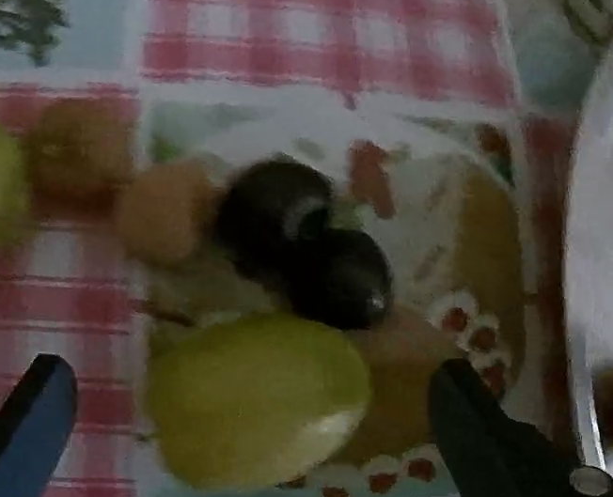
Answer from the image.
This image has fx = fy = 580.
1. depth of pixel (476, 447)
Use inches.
3.4
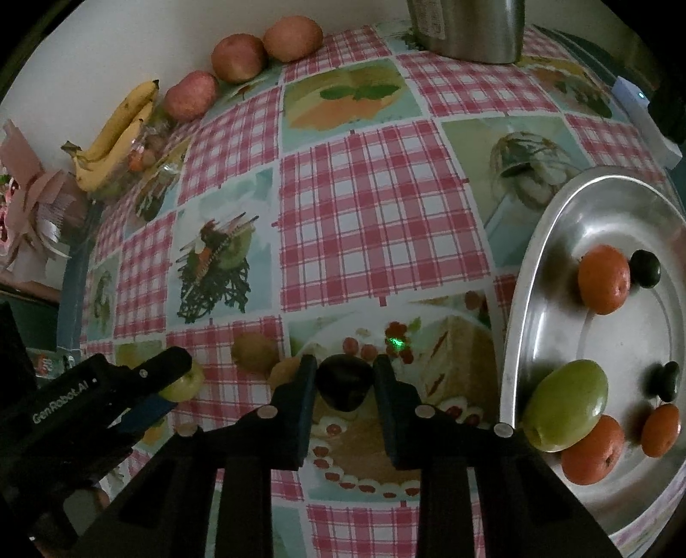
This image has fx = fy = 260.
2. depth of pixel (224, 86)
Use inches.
10.1
